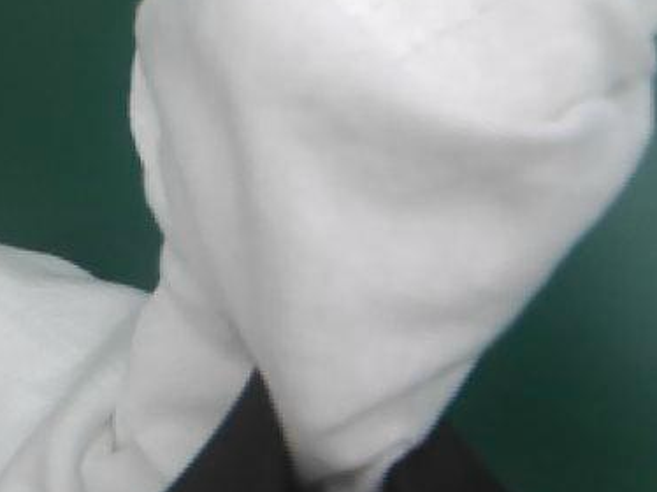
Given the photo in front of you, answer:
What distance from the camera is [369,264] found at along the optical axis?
3.25 inches

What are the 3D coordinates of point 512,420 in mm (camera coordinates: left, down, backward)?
(-39, 37, -186)

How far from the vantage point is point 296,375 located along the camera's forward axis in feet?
0.283

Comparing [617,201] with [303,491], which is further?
[617,201]

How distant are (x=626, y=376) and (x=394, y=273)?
0.376 ft

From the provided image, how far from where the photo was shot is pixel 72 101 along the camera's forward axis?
0.214 meters

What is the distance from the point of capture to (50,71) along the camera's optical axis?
0.709 feet

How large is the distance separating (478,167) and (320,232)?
0.052 feet

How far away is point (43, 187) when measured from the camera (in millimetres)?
215

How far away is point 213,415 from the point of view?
11.5cm

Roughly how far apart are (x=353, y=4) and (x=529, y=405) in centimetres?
12.6

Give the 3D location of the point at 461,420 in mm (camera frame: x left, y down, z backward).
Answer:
(-28, 37, -189)

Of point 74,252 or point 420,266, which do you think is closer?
point 420,266

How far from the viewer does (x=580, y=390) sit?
183mm

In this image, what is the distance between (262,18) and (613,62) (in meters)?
0.033

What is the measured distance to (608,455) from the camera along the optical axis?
0.181 metres

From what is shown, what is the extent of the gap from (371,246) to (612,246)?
11.4 centimetres

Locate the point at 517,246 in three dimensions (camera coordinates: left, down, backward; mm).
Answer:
(-18, 0, -84)

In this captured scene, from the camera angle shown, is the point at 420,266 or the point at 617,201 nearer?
the point at 420,266

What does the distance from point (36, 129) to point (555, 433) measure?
0.142 meters

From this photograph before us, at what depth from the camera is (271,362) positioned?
88 mm
